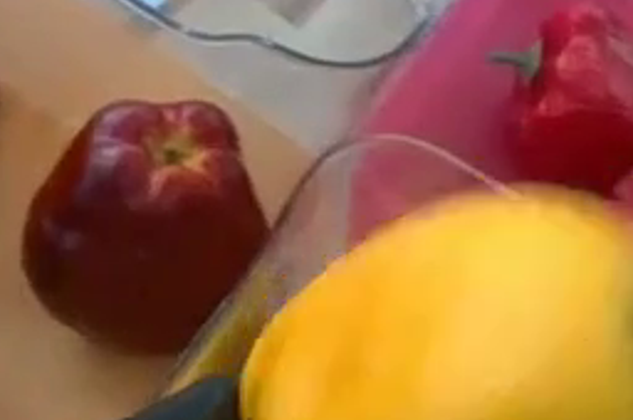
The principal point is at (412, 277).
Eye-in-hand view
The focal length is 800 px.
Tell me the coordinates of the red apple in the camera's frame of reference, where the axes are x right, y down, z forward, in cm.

(-7.5, -1.5, 22.2)

